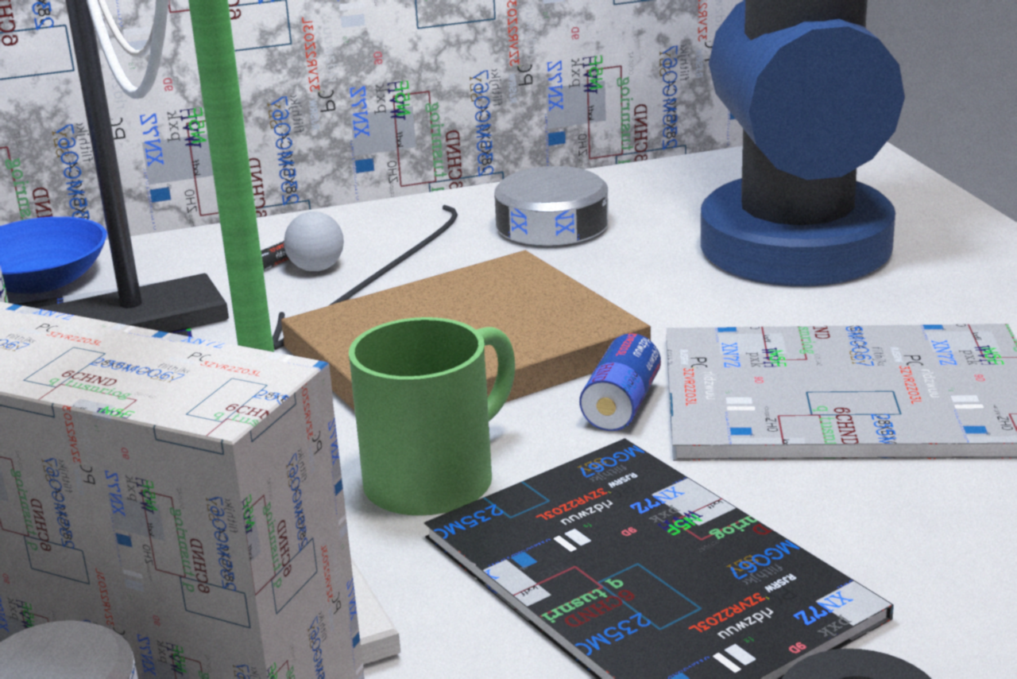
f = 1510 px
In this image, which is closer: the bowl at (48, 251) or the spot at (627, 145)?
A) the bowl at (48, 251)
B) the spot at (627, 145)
A
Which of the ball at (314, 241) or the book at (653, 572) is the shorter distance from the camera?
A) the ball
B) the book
B
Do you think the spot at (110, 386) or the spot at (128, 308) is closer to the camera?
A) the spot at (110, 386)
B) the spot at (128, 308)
A
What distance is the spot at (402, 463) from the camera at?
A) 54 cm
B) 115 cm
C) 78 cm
C
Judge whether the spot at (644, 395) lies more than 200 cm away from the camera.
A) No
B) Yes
A
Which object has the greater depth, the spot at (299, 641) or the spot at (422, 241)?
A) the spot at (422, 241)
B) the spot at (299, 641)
A
